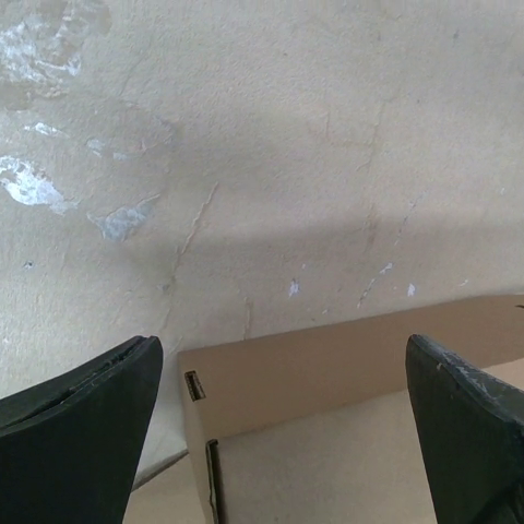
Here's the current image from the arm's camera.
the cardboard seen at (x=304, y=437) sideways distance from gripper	0.7 centimetres right
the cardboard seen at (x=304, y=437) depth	12.8 centimetres
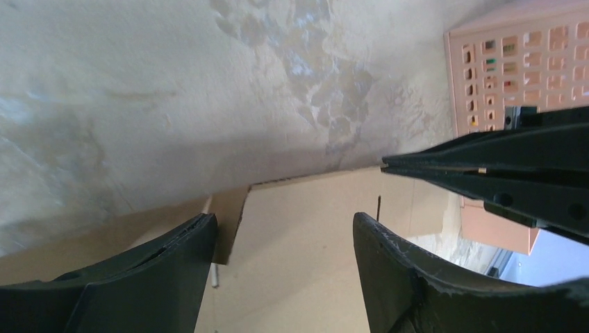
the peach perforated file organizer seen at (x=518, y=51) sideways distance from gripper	25.1 centimetres right
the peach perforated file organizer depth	32.6 centimetres
